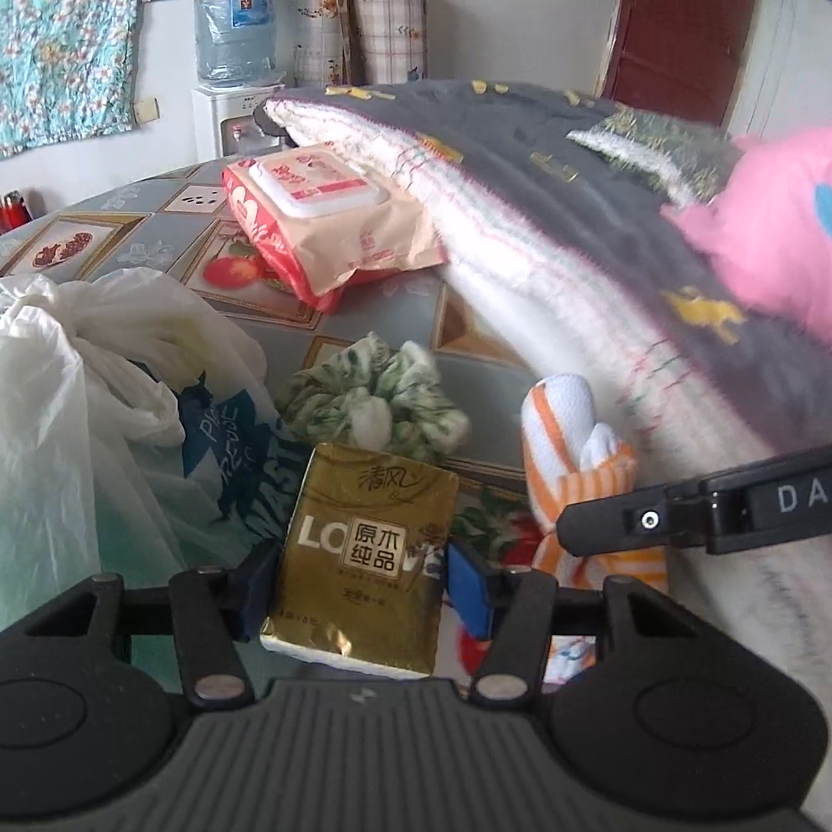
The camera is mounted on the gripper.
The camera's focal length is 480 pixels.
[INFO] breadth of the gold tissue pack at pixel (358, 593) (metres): 0.05
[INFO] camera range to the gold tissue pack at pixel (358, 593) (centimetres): 13
